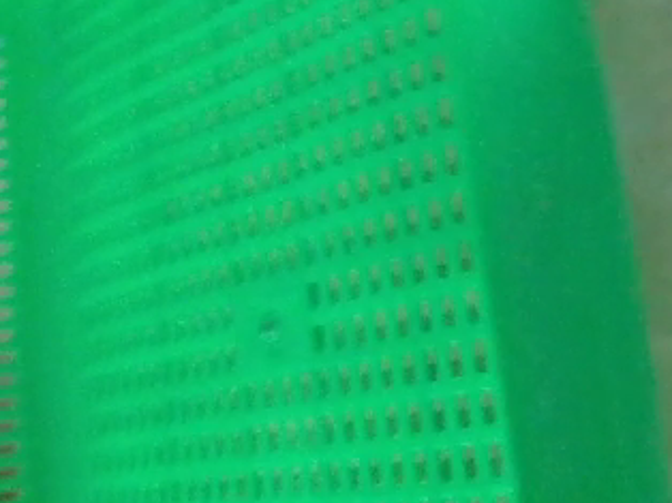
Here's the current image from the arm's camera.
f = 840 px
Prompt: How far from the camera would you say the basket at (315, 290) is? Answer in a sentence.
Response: From the lens, the basket at (315, 290) is about 9.2 in away.

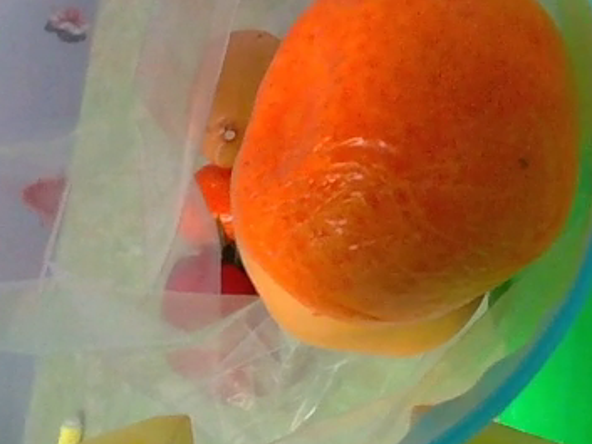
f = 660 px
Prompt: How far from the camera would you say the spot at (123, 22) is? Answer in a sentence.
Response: From the lens, the spot at (123, 22) is about 20.8 in away.

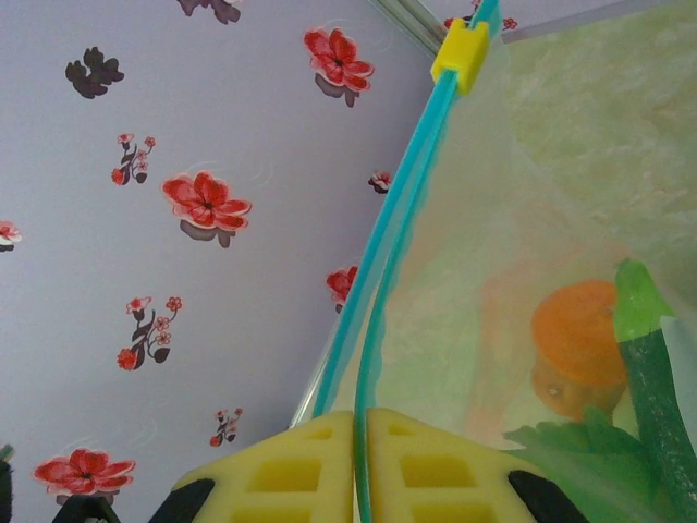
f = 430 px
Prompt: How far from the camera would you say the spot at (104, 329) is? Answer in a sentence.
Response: From the lens, the spot at (104, 329) is about 21.4 in away.

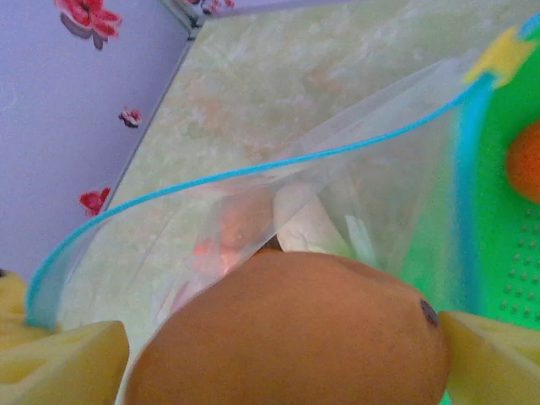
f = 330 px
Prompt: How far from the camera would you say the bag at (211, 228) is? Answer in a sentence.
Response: From the lens, the bag at (211, 228) is about 15.9 in away.

